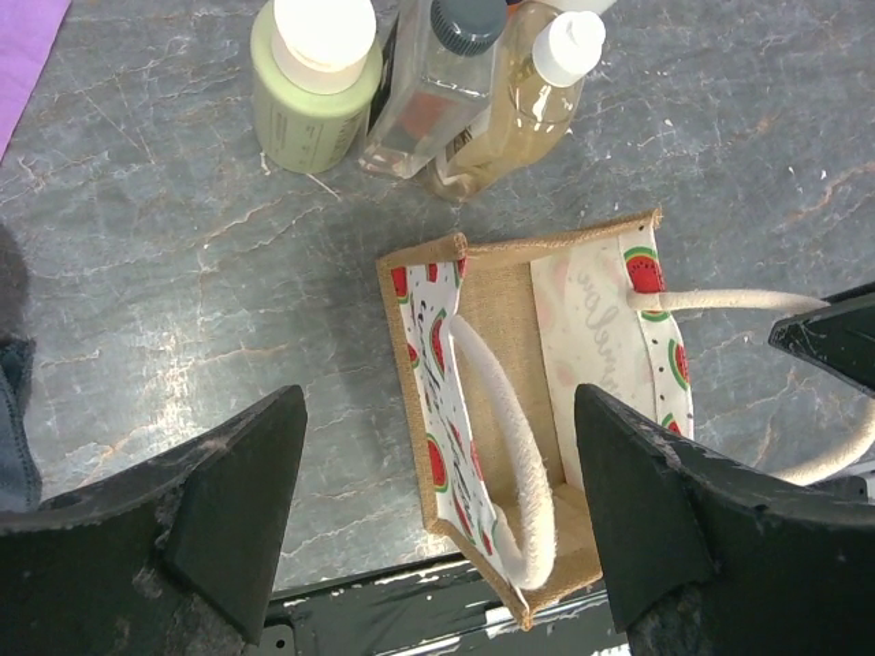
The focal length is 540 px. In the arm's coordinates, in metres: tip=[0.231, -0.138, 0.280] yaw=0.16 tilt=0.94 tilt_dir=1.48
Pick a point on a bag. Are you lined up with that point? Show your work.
Bag: pixel (499, 327)
Where the gripper would land, going straight down: (326, 359)
Error right in the picture ≈ 0.139 m
Error up in the picture ≈ 0.024 m
Picture right, in the arm's axes = (cos(yaw), sin(yaw)) = (cos(0.16), sin(0.16)) = (0.987, 0.159)
Picture up, in the arm's axes = (-sin(yaw), cos(yaw)) = (-0.159, 0.987)
Move = error right · picture right + error up · picture up = 0.139 · (0.987, 0.159) + 0.024 · (-0.159, 0.987) = (0.133, 0.046) m
Goal = tip + move = (0.231, -0.138) + (0.133, 0.046) = (0.364, -0.092) m
Distance to move = √(0.133² + 0.046²) = 0.141 m
Lined up (within 0.02 m)? 0.141 ≥ 0.02, so no
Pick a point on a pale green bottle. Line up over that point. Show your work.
Pale green bottle: pixel (317, 60)
Where the gripper would land, going straight down: (326, 359)
Error right in the picture ≈ -0.022 m
Error up in the picture ≈ 0.146 m
Picture right, in the arm's axes = (cos(yaw), sin(yaw)) = (cos(0.16), sin(0.16)) = (0.987, 0.159)
Picture up, in the arm's axes = (-sin(yaw), cos(yaw)) = (-0.159, 0.987)
Move = error right · picture right + error up · picture up = -0.022 · (0.987, 0.159) + 0.146 · (-0.159, 0.987) = (-0.045, 0.141) m
Goal = tip + move = (0.231, -0.138) + (-0.045, 0.141) = (0.186, 0.003) m
Distance to move = √((-0.045)² + 0.141²) = 0.148 m
Lined up before moving (within 0.02 m)? 0.148 ≥ 0.02, so no
